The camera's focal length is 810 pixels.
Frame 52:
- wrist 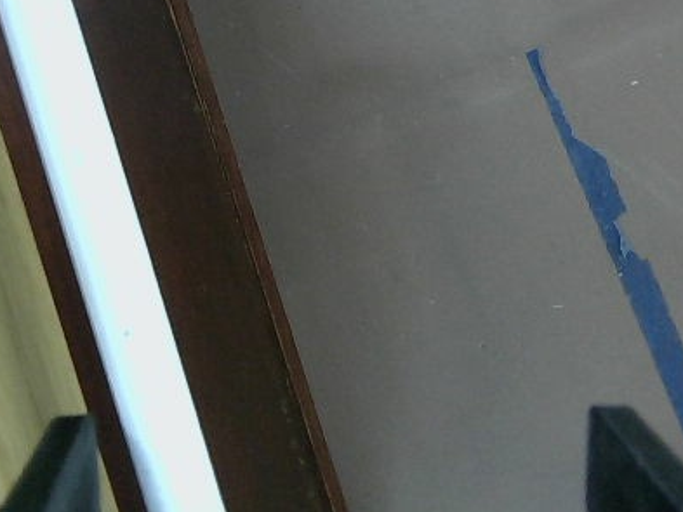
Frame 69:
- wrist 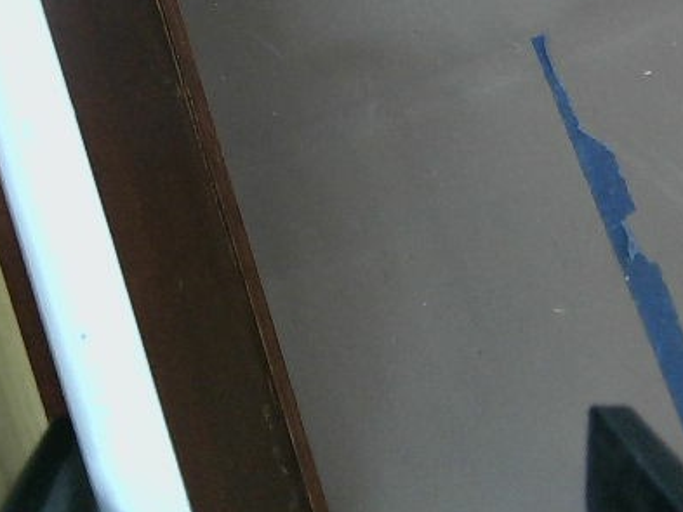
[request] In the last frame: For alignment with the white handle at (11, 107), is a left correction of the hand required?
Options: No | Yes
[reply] Yes
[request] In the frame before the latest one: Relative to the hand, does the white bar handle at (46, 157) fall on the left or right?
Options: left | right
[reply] left
